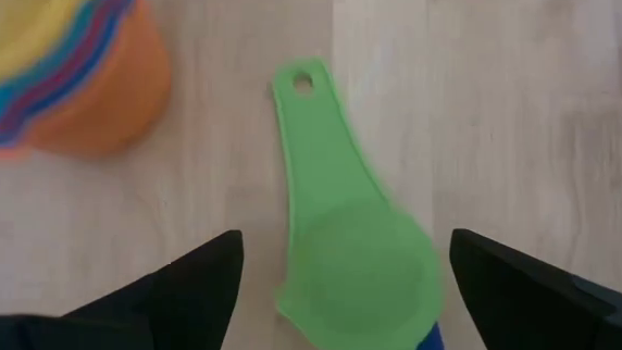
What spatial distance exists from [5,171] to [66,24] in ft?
0.317

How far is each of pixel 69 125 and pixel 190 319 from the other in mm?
81

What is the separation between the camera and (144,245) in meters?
0.150

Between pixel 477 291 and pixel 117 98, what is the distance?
128 mm

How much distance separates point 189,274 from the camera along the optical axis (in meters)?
0.074

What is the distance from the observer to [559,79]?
165 mm

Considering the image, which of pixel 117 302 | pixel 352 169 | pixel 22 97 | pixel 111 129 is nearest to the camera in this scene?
pixel 117 302

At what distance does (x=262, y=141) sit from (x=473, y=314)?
10.6 centimetres

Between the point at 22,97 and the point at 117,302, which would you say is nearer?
the point at 117,302

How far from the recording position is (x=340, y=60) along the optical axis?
16.6 cm

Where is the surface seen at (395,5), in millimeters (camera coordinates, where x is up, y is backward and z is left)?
(81, -171, -41)

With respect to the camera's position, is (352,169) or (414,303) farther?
(352,169)

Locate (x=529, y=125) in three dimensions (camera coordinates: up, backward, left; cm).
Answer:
(2.3, -16.1, -10.0)

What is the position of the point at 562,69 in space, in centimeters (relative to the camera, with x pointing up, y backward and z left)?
(5.0, -16.6, -11.9)

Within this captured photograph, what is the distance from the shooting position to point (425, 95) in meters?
0.163

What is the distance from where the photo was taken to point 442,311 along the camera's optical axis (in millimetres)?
146

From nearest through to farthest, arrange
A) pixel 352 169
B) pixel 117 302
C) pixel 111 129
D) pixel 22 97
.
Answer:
pixel 117 302 < pixel 22 97 < pixel 111 129 < pixel 352 169

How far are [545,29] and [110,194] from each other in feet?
0.709

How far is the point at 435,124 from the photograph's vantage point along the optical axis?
0.527 ft

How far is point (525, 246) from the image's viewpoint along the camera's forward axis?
0.496 feet

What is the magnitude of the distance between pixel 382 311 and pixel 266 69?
4.54 inches

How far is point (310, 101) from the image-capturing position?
160mm

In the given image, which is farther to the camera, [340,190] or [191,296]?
[340,190]
